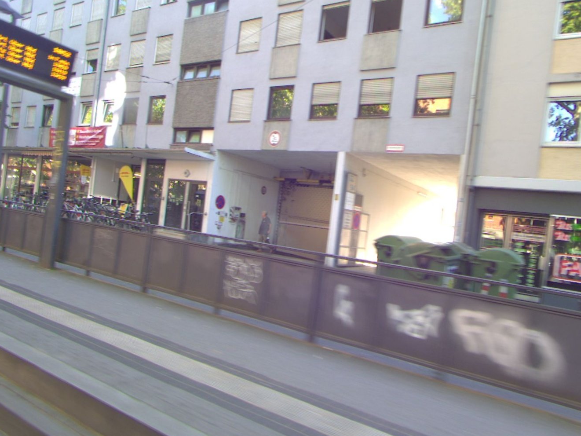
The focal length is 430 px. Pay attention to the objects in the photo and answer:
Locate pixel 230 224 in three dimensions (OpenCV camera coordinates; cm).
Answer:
(-264, 29, 1968)

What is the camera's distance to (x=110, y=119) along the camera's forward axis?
23476mm

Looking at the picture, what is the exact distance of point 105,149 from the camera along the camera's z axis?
20373 mm

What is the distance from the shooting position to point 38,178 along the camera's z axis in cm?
2708

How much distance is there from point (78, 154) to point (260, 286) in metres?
21.0

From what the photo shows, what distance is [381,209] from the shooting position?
701 inches

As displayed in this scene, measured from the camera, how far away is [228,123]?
18.3 m

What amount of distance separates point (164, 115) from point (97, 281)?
15092mm

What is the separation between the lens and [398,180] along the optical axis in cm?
1910

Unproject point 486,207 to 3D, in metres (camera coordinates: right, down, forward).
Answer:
(5.63, -0.30, 12.10)

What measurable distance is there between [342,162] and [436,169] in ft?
11.7

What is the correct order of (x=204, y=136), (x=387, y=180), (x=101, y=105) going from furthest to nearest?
(x=101, y=105) > (x=204, y=136) > (x=387, y=180)

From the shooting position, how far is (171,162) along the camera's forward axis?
66.4ft

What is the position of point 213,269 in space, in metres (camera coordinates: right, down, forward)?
(-0.96, 0.63, 5.56)

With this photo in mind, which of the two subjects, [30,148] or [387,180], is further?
[30,148]

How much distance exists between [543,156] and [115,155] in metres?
18.6

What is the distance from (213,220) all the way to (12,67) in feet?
40.4

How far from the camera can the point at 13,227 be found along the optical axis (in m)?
8.64

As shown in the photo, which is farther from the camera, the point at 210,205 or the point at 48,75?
the point at 210,205

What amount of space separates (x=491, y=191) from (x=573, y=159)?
2166mm

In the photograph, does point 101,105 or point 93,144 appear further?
point 101,105

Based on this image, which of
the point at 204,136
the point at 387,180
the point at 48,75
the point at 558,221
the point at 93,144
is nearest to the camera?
the point at 48,75

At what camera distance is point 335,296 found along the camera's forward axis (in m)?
4.50
